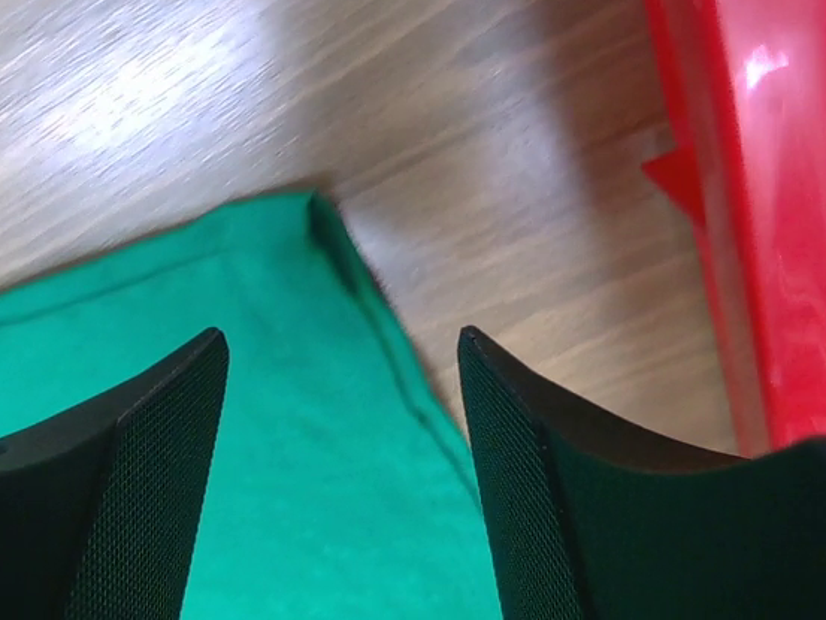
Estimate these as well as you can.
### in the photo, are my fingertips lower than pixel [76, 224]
yes

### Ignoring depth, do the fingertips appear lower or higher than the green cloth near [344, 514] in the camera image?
higher

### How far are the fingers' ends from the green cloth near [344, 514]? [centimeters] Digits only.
11.0

